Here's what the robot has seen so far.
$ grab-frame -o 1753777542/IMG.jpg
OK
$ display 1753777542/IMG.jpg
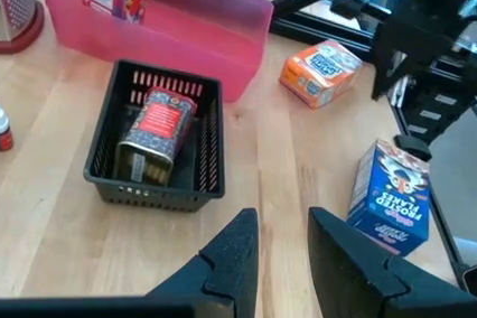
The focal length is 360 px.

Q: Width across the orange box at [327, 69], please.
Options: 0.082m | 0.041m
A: 0.082m
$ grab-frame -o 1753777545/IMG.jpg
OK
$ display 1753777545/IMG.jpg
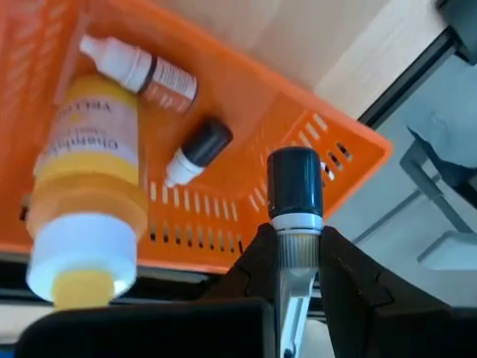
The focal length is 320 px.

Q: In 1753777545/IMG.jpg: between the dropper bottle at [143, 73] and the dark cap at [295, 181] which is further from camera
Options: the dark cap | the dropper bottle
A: the dropper bottle
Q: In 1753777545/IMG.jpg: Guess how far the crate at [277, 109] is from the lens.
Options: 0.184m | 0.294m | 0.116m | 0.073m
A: 0.184m
